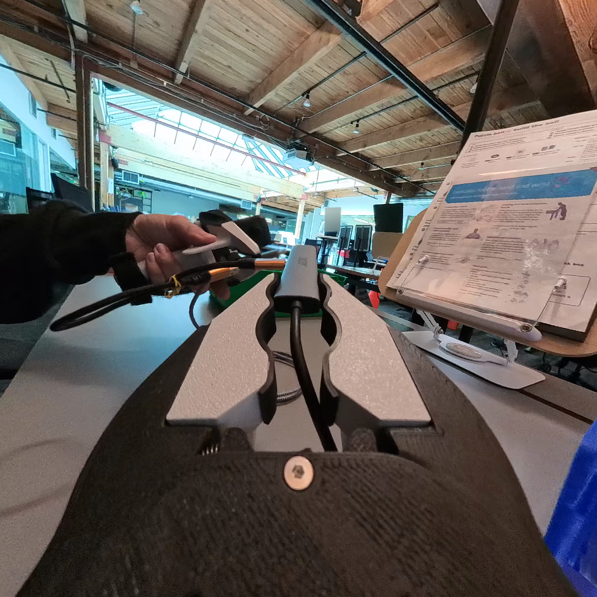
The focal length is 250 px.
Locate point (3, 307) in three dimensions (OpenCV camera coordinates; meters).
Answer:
(-0.315, 0.009, 0.267)

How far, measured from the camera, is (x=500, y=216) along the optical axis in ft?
1.46

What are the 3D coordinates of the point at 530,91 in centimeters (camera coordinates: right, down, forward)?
(309.1, -275.5, 333.5)

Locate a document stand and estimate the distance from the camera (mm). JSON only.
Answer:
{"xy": [468, 313], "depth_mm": 388}

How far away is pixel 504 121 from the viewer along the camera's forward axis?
14.027 feet

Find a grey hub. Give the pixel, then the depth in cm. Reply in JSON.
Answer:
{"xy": [298, 268], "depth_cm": 14.9}

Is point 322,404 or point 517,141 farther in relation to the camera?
point 517,141

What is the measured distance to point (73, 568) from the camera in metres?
0.04

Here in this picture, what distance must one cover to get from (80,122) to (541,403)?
5.91 meters

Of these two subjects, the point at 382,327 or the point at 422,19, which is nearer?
the point at 382,327

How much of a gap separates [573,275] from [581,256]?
0.108 feet

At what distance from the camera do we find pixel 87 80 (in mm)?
3809

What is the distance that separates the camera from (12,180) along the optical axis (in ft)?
14.46

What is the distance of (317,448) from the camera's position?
0.692ft

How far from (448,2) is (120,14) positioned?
4061 mm

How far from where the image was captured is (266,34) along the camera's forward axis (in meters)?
3.27

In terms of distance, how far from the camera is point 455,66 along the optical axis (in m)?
2.95

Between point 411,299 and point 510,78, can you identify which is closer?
point 411,299

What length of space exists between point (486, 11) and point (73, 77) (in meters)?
6.15
